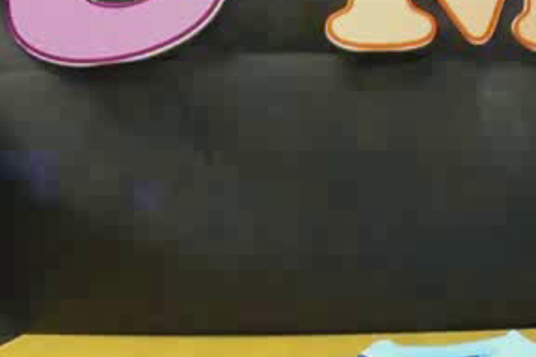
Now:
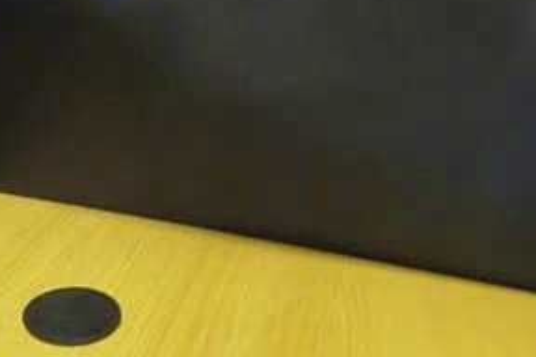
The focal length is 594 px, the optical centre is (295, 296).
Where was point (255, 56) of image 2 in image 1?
[155, 215]
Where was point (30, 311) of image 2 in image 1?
out of view
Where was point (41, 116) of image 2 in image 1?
[47, 269]
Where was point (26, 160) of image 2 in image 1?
[48, 310]
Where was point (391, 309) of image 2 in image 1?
[270, 351]
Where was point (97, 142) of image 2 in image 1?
[81, 281]
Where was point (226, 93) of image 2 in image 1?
[145, 239]
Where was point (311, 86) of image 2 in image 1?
[189, 225]
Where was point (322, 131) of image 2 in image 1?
[203, 250]
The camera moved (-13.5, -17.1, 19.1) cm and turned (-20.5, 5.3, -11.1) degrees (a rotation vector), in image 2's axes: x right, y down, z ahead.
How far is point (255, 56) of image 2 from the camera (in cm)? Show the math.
Same point in image 1: (155, 215)
Lens distortion: too large to triangulate
Depth ≈ 33.0 cm
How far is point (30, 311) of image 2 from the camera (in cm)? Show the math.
Same point in image 1: out of view, so can't triangulate
Depth ≈ 31.3 cm
